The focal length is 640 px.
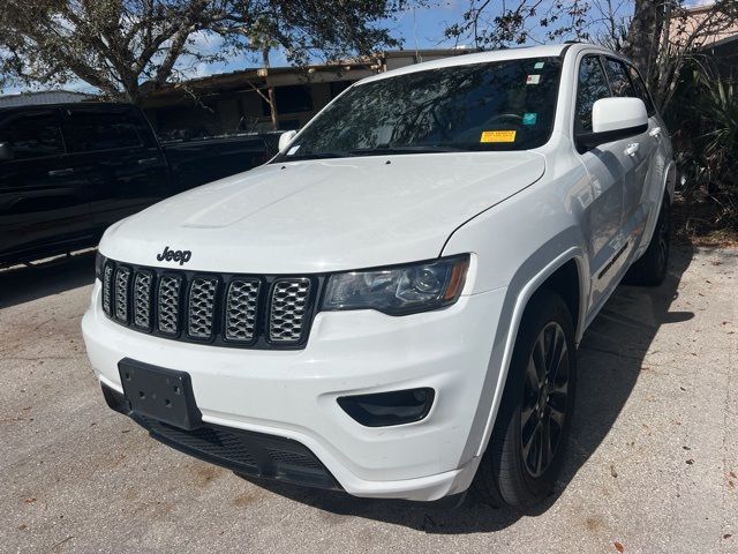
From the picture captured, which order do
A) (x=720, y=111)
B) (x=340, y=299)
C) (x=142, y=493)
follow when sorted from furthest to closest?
1. (x=720, y=111)
2. (x=142, y=493)
3. (x=340, y=299)

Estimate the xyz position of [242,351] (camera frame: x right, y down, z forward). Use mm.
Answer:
(-416, 245, 2123)

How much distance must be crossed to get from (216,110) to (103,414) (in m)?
21.6

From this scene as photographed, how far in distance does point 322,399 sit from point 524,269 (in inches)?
32.5

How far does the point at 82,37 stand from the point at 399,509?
957cm

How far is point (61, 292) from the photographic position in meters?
6.62

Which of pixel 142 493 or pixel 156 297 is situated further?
pixel 142 493

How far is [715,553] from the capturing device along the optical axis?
2266 millimetres

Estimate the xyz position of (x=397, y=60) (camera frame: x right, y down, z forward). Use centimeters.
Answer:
(92, -705, 2102)

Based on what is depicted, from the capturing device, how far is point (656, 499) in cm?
257

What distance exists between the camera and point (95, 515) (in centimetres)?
278

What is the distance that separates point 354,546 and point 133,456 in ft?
4.50

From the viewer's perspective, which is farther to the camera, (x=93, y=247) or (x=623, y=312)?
(x=93, y=247)

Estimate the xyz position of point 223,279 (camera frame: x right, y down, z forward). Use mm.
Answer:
(-493, 10, 2178)

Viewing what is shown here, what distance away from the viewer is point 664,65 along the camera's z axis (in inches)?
290

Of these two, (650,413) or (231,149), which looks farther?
(231,149)

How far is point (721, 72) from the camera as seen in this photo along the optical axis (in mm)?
8500

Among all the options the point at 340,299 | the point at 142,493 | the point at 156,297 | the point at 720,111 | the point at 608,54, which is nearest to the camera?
the point at 340,299

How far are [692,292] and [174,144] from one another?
605 cm

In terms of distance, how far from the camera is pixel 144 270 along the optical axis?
244 centimetres

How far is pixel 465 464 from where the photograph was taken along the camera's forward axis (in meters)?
2.05

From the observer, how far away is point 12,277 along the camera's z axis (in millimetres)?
7574

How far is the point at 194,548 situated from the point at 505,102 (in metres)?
2.48
